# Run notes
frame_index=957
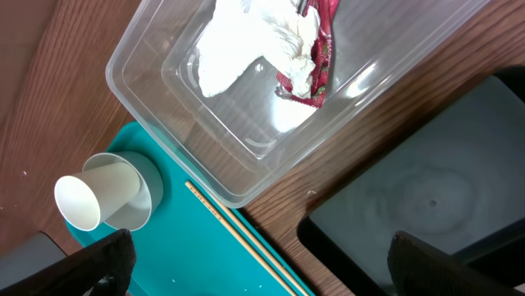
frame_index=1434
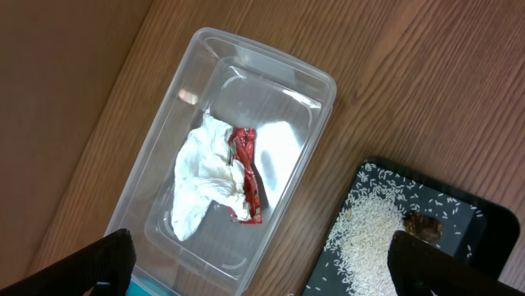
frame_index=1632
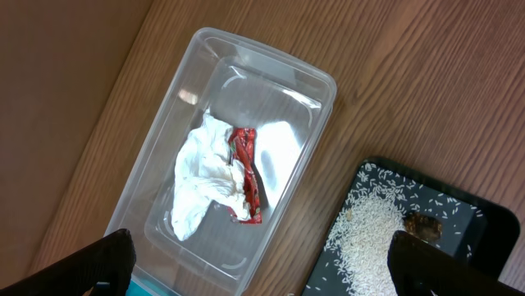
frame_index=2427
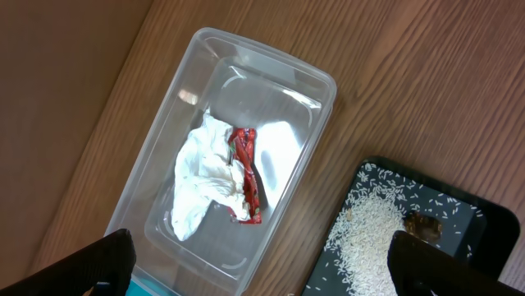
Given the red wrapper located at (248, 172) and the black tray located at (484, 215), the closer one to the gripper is the red wrapper.
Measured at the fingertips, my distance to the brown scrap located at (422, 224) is 33 centimetres.
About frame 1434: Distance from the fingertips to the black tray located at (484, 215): 37 centimetres.
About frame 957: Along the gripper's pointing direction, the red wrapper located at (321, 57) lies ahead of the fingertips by 20 centimetres.
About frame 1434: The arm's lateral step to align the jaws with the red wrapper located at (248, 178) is 2 centimetres left.
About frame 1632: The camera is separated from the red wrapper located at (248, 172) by 37 centimetres.
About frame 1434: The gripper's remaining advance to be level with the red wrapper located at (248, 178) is 25 centimetres.
